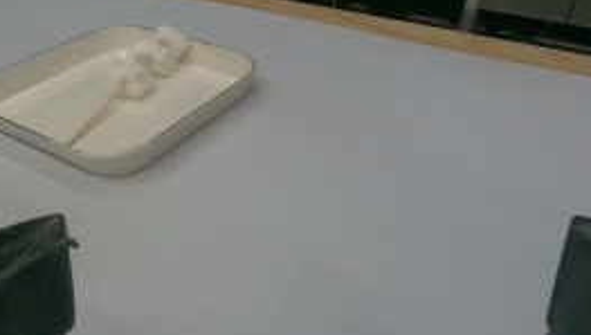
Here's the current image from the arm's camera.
lens-to-spot at pixel (535, 16) distance ... 163.6 centimetres
the spot at pixel (52, 111) depth from viewpoint ... 31.5 centimetres
nearest pick (the spot at pixel (392, 214), the spot at pixel (556, 136)) ... the spot at pixel (392, 214)
